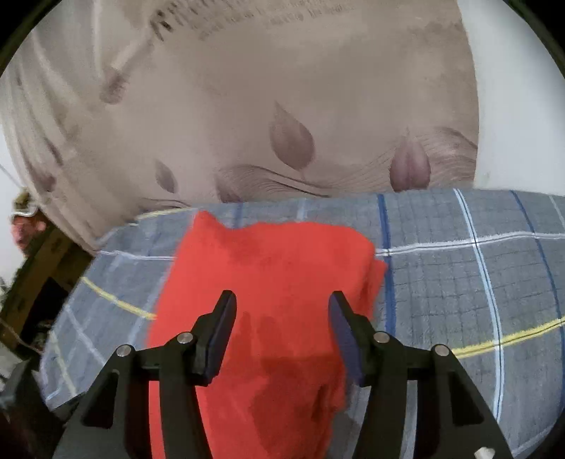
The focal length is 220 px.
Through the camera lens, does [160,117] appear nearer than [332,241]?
No

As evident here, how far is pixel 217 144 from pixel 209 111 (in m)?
0.05

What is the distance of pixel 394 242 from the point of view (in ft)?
0.69

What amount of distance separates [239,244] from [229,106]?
164 millimetres

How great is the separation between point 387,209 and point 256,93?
19.9 centimetres

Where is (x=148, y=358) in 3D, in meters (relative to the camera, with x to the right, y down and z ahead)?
(-0.053, 0.047, 0.066)

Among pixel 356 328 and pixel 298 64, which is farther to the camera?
pixel 298 64

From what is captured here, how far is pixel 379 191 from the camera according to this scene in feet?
0.89

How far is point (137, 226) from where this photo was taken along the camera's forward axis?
451 mm

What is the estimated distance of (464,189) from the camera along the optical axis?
202mm

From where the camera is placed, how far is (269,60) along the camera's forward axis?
165 mm

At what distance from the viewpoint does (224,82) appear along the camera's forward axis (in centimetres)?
19.4

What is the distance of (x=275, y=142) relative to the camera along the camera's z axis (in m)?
0.25

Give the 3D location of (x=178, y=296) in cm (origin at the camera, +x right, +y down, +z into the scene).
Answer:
(-10.4, 5.7, 19.7)

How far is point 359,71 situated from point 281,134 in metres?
0.12

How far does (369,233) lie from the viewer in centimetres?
22.8

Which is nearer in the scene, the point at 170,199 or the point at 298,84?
the point at 298,84

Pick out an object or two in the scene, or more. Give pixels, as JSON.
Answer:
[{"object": "red cloth", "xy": [268, 300]}]
